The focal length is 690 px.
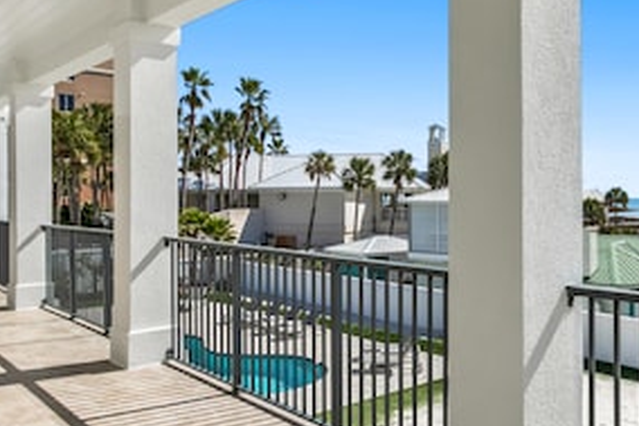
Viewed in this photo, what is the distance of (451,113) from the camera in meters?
2.41

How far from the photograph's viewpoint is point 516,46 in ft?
7.13

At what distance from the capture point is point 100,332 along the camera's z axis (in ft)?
22.0

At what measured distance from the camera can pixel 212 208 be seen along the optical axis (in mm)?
34247

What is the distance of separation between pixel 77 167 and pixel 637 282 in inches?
823

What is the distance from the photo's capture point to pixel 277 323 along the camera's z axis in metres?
4.95

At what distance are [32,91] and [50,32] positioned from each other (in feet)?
4.36

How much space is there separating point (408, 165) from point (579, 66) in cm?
3475

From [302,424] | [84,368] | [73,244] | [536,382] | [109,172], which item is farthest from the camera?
[109,172]

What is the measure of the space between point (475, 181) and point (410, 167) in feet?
114

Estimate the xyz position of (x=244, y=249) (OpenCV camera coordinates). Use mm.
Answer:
(-444, 223, 4464)

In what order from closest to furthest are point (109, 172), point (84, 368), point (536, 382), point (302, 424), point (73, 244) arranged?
point (536, 382) < point (302, 424) < point (84, 368) < point (73, 244) < point (109, 172)

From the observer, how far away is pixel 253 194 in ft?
113

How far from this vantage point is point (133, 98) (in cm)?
531

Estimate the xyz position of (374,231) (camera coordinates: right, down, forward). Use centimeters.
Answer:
(308, 94, 3676)

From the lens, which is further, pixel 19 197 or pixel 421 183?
pixel 421 183

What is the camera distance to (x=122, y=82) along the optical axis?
5.42 m

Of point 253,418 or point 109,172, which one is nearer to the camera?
point 253,418

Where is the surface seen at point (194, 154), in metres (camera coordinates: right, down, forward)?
(-5.58, -2.75, 33.50)

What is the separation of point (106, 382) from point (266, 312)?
3.72 ft

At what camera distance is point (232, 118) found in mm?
33954

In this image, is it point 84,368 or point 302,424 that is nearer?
point 302,424

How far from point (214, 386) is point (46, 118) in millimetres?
4963
